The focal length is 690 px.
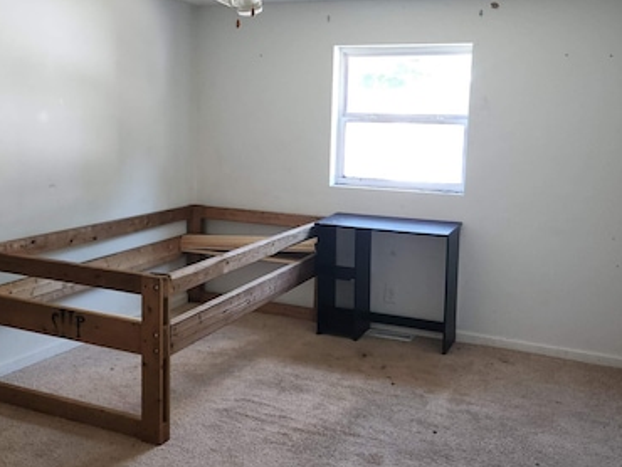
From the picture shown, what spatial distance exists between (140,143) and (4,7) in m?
1.41

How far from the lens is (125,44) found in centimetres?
452

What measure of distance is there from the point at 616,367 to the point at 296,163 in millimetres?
2497

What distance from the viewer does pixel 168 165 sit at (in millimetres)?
5139

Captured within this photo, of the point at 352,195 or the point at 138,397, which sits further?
the point at 352,195

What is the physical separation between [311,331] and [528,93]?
213cm

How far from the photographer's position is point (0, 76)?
3608 millimetres

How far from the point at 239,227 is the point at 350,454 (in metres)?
2.59

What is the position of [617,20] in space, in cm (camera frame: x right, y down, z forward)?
(180, -126, 416)

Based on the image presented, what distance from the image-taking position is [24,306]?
331 centimetres

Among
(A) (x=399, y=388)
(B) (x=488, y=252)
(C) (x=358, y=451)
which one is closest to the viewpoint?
(C) (x=358, y=451)

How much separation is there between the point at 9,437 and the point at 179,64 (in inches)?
120

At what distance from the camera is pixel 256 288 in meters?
3.96

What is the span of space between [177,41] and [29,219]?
1.93 m

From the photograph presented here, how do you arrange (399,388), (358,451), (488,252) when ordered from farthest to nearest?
(488,252) → (399,388) → (358,451)

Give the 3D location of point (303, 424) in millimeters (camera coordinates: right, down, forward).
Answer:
(-42, 933, 3404)

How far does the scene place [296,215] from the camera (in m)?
5.12

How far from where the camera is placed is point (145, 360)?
3.08 meters

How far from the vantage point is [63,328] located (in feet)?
10.5

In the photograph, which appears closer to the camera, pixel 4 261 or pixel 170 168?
pixel 4 261

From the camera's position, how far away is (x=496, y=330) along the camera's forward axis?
470cm

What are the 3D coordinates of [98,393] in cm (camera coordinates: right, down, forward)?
(-114, 86, 363)

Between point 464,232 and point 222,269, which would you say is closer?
point 222,269
